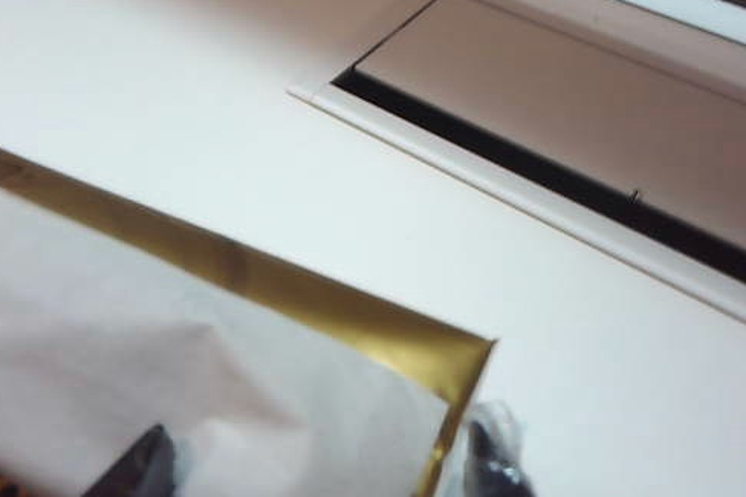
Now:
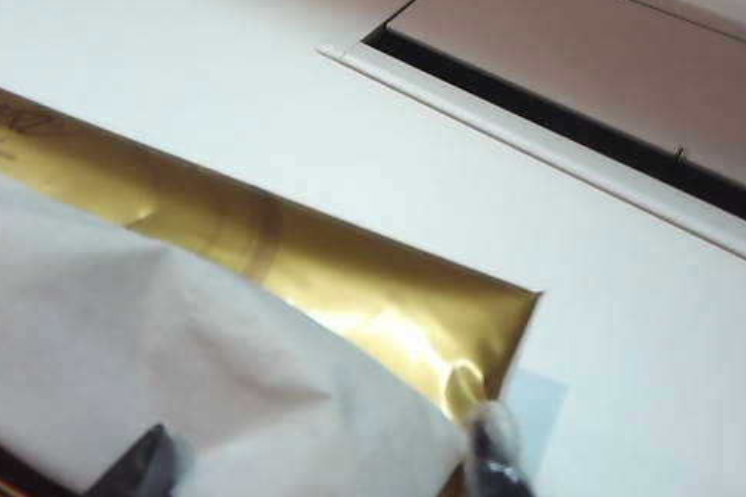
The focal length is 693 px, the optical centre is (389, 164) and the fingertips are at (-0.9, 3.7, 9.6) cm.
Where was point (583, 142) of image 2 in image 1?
[535, 179]
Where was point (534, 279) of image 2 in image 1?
[491, 321]
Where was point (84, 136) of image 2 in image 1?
[53, 186]
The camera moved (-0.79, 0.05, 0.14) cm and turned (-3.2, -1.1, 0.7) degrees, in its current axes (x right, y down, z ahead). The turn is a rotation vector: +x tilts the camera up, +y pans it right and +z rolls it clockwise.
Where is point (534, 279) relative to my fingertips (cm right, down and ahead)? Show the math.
Match in image 1: (491, 321)
Lens distortion: small
Corrected for the turn = (491, 321) rotated by (3.2, 1.1, -0.7) degrees = (505, 280)
Disparity in x = 505 − 534 = -29 px
Pixels from centre = 505 − 389 = 116 px
Depth = (focal length × move right − pixels from centre × move ahead) / disparity = (693 × (-0.79) − 116 × 0.14) / (-29) = (-547.47 − 16.24) / (-29) = -563.71 / (-29) = 19.4 cm
Right of the camera = (x − centre x) × depth / focal length = (534 − 389) × 19.4 / 693 = 4.1 cm
Down from the camera = (y − centre y) × depth / focal length = (279 − 164) × 19.4 / 693 = 3.2 cm
Offset = (right, down, depth) − fingertips = (4.1, 3.2, 19.4) − (-0.9, 3.7, 9.6) = (5.0, -0.5, 9.8) cm
Would the fingertips close on that exact spot? no
